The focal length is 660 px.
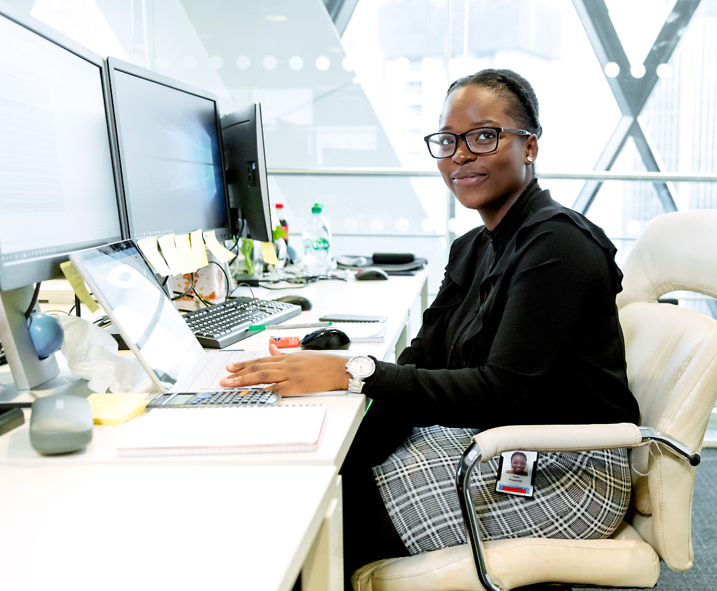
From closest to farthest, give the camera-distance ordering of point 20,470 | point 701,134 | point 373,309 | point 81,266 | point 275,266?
point 20,470
point 81,266
point 373,309
point 275,266
point 701,134

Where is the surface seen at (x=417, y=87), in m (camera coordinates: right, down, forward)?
(0.29, -1.02, 3.24)

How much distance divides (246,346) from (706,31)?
9.07ft

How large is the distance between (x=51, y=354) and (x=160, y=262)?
34cm

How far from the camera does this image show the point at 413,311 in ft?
7.28

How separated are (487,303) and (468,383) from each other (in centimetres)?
19

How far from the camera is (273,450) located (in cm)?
74

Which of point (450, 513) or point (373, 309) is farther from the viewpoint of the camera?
point (373, 309)

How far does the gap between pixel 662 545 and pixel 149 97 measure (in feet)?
4.20

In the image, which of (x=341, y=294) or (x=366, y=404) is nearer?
(x=366, y=404)

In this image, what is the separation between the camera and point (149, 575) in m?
0.50

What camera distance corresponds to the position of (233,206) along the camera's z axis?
2.05m

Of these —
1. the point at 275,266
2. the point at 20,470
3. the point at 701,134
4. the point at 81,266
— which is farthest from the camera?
the point at 701,134

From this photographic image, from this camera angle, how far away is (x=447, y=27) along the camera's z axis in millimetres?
3132

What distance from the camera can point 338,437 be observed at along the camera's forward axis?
80cm

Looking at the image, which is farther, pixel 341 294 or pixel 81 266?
pixel 341 294

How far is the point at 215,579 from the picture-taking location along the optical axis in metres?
0.49

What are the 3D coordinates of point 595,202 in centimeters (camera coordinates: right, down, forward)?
(117, -46, 329)

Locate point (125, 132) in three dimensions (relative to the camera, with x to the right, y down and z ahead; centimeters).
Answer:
(-46, -32, 129)

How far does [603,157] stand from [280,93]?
5.37 feet

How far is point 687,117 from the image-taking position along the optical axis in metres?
3.06

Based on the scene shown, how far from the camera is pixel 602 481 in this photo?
3.44ft

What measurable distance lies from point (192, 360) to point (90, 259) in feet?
0.81
